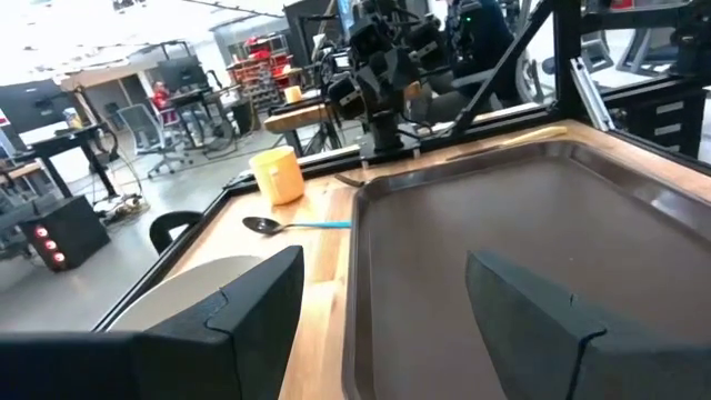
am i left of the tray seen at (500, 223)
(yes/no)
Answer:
yes
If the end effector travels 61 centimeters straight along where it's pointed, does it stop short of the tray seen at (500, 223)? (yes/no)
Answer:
no
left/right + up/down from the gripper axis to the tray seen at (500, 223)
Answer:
right by 16.1 centimeters / down by 11.6 centimeters
